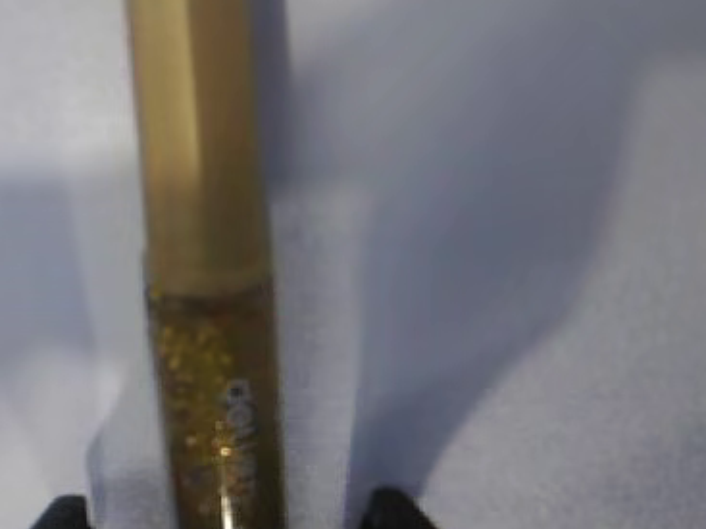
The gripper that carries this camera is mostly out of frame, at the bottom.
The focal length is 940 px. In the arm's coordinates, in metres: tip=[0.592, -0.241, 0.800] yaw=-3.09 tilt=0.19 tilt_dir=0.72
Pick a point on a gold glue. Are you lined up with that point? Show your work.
Gold glue: at (210, 243)
Spot straight below the gripper: (222, 520)
Offset right in the picture ≈ 0.000 m
Offset up in the picture ≈ 0.043 m
Picture right, in the arm's axes = (cos(yaw), sin(yaw)) = (cos(-3.09), sin(-3.09)) = (-0.999, -0.052)
Picture up, in the arm's axes = (-sin(yaw), cos(yaw)) = (0.052, -0.999)
Move = offset right × picture right + offset up × picture up = 0.000 × (-0.999, -0.052) + 0.043 × (0.052, -0.999) = (0.002, -0.043) m
Target = tip + move = (0.592, -0.241) + (0.002, -0.043) = (0.594, -0.284) m
Distance to move = √(0.002² + (-0.043)²) = 0.043 m
Lined up (within 0.02 m)? 0.043 ≥ 0.02, so no
